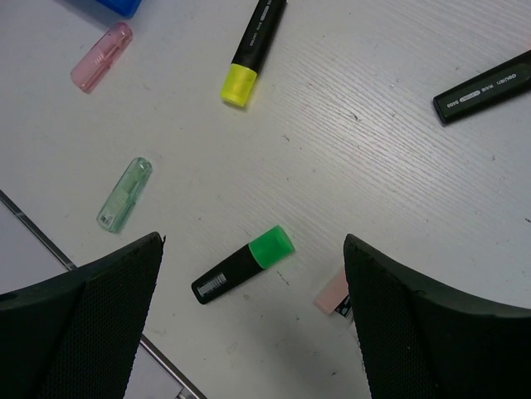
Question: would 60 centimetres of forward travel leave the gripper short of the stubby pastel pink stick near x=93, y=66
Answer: no

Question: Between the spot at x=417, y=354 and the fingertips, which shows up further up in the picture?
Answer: the fingertips

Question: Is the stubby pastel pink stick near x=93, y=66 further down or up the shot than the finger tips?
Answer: up

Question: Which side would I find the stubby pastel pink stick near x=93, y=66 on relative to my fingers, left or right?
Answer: left

